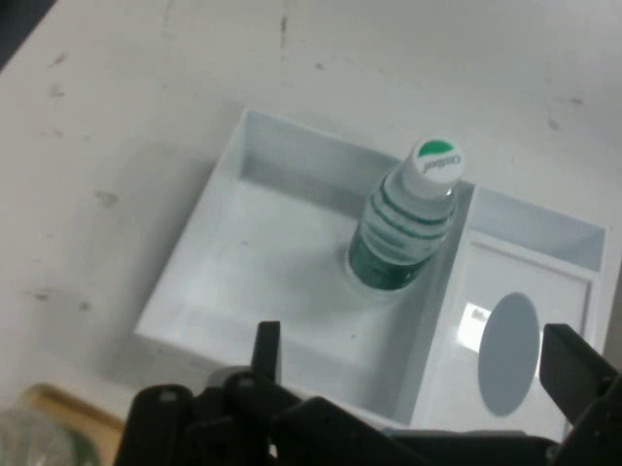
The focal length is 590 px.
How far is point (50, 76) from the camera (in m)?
0.55
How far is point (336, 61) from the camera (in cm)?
58.3
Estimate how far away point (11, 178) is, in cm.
50.1
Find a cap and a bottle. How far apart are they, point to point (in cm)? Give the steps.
Cap: at (434, 162), depth: about 33.3 cm
Bottle: at (404, 223), depth: about 37.3 cm
Difference in the image plane: about 3.6 cm
Depth difference = 37.3 - 33.3 = 4.0 cm
Straight-line distance = sqrt(difference in the image plane^2 + depth difference^2) = sqrt(3.6^2 + 4.0^2) = 5.4 cm
